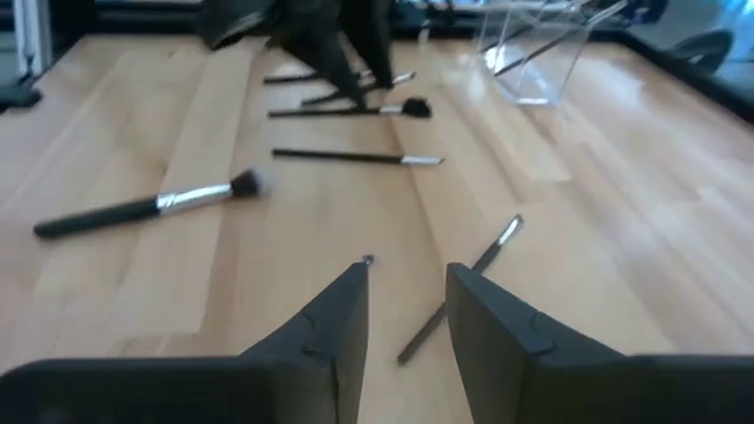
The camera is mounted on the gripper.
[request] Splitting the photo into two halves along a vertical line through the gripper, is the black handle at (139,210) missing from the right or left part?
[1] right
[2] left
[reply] 1
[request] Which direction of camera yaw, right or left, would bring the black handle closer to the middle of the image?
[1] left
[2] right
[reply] 1
